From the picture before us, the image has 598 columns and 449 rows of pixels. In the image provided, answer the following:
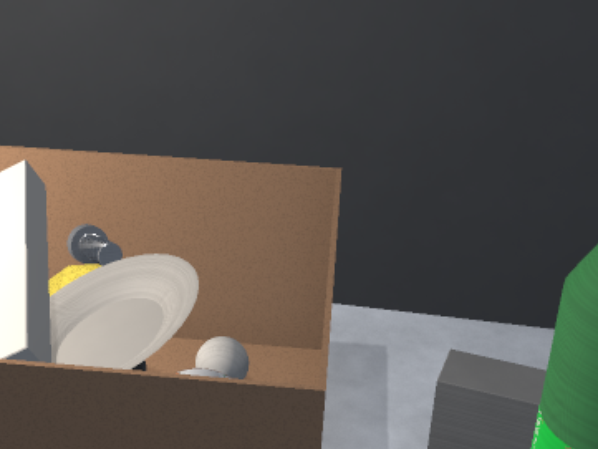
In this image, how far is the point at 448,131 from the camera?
4.152 ft

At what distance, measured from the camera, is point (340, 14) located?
4.011ft

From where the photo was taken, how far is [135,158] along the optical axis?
886mm

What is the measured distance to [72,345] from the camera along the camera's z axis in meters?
0.758

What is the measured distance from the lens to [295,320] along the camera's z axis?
0.945m
